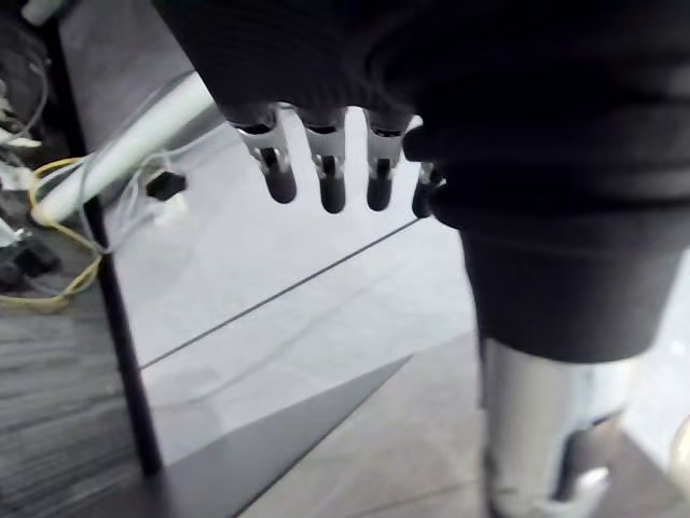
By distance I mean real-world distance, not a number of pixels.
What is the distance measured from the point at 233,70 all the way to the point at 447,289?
0.49 meters

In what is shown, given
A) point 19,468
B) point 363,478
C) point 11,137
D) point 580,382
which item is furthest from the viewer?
point 11,137

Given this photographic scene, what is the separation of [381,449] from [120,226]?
85.4 cm

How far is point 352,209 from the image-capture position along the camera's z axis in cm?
59.1

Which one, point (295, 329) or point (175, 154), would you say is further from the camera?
point (175, 154)

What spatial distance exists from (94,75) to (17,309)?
67.9 centimetres

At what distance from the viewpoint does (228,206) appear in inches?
26.86

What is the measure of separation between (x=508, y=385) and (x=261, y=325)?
0.60m

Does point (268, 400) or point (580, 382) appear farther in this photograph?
point (268, 400)

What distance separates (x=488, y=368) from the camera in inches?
2.84

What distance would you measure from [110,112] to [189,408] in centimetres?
78.3

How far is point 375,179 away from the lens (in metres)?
0.16

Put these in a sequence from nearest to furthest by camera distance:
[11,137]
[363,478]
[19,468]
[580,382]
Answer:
[580,382] < [363,478] < [19,468] < [11,137]

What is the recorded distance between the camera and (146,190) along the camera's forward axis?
708 mm

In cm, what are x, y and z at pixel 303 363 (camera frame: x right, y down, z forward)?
(-9.1, 17.2, 59.0)

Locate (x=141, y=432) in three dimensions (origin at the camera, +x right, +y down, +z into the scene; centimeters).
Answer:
(-45.6, 35.2, 69.7)

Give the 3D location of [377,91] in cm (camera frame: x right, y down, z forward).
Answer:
(0.5, -3.6, 6.5)

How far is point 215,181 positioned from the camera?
70.0 centimetres

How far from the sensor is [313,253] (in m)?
0.61

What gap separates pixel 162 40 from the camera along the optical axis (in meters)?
0.82

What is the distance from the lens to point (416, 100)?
57 mm

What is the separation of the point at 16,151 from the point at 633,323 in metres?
1.08
